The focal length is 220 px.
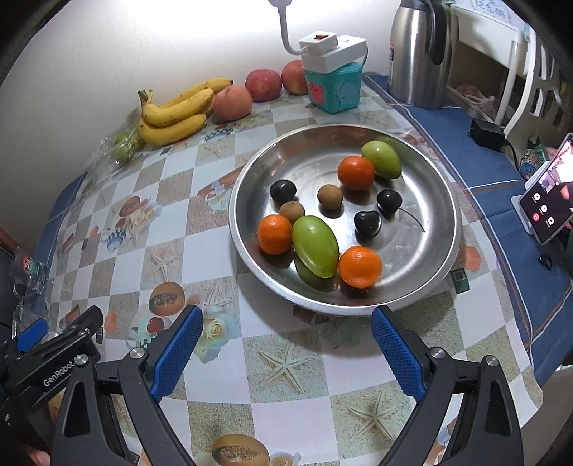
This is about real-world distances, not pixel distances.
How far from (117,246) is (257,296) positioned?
0.243 meters

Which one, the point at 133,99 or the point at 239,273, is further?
the point at 133,99

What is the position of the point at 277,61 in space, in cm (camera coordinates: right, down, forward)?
(-1.7, -40.5, 35.5)

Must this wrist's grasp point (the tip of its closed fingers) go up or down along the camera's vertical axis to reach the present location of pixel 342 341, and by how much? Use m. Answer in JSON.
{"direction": "down", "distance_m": 0.041}

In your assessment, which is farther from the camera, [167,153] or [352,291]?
[167,153]

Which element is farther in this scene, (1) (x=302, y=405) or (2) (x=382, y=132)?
(2) (x=382, y=132)

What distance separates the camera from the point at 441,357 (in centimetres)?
6.1

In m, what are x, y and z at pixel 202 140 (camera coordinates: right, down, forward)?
(-0.145, -0.185, 0.331)

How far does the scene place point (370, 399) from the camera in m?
0.137

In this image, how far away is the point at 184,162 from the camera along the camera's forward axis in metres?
0.310

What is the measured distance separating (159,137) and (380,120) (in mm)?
403

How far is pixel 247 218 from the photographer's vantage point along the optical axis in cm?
21.4

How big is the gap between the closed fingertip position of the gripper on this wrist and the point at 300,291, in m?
0.042

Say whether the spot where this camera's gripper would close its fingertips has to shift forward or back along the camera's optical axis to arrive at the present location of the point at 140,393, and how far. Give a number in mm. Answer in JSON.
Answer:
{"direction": "back", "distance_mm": 83}

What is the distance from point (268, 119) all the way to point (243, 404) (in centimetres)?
39.1

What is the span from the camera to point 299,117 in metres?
0.316

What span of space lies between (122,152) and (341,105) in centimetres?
44.8

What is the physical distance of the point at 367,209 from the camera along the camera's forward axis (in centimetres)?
21.7

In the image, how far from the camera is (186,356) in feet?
0.281

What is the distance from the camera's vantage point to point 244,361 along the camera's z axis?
0.169m

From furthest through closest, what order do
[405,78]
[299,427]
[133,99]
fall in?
[133,99] > [405,78] > [299,427]

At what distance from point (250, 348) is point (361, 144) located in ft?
0.862

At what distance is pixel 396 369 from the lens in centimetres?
7.6

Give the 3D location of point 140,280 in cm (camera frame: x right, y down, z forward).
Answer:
(-17.9, 4.1, 22.7)

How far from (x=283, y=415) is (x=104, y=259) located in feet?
1.067

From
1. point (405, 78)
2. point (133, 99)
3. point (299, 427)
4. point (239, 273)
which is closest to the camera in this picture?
point (299, 427)

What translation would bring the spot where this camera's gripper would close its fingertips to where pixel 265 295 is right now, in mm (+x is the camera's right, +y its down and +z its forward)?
(-20, 7, 66)
